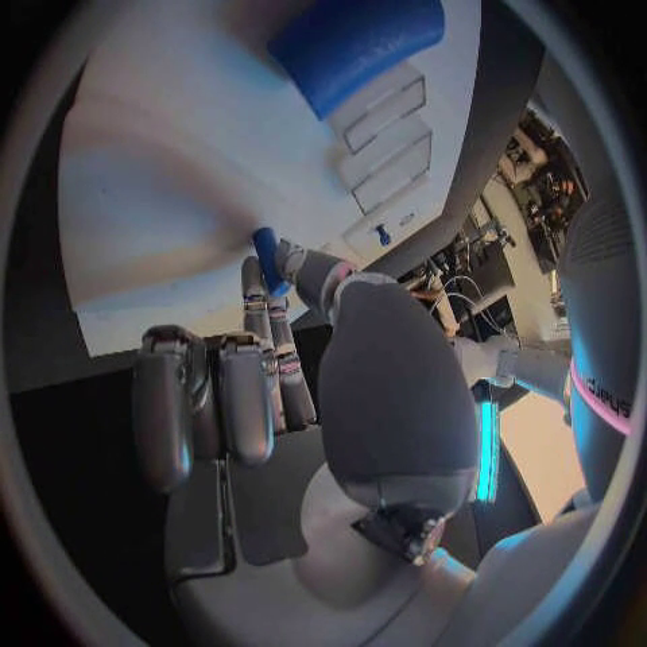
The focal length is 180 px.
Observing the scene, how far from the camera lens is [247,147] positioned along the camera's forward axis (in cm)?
7.1

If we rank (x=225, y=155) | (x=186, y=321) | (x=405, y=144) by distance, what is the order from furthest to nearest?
(x=186, y=321) → (x=405, y=144) → (x=225, y=155)

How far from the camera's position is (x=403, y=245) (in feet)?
1.118

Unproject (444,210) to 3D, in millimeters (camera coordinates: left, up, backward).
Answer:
(-234, 168, -268)

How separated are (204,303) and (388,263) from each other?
0.384 metres

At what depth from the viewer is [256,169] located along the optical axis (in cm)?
8.5

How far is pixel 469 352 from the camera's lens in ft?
1.101

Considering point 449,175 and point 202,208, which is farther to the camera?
point 449,175

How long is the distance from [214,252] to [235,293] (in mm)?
70

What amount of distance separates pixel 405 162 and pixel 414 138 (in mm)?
20

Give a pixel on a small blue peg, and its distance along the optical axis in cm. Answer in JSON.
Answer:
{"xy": [268, 260], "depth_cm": 11.7}

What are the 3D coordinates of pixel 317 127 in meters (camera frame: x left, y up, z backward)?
(0.001, 0.086, -0.078)

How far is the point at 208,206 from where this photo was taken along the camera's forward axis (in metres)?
0.087

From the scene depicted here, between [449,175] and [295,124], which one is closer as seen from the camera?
[295,124]

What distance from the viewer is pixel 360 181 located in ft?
0.369

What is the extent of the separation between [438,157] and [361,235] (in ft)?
0.378

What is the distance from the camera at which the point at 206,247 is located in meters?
0.112

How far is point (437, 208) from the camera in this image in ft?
0.798
